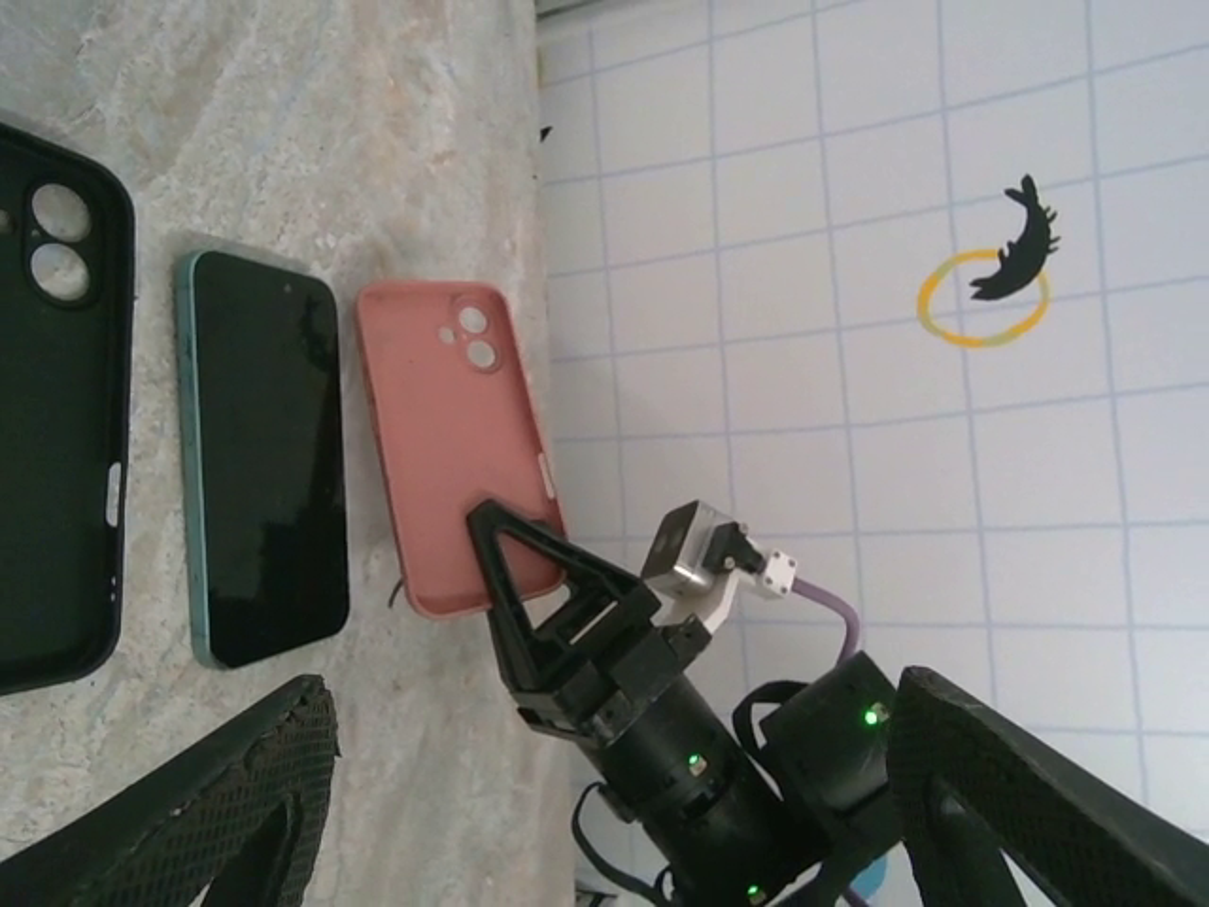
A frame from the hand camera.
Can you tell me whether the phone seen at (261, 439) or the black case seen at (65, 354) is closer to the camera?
the black case

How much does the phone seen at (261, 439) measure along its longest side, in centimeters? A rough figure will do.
~14 cm

